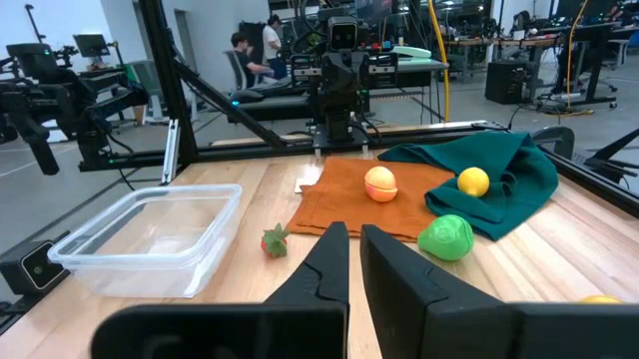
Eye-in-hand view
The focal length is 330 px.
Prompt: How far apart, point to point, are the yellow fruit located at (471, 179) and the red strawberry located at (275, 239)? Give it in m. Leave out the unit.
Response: 0.303

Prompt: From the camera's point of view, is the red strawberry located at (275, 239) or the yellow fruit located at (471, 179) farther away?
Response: yellow fruit

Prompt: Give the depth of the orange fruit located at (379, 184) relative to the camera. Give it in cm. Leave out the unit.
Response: 49.7

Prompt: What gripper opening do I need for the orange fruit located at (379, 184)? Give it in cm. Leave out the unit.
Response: 4.7

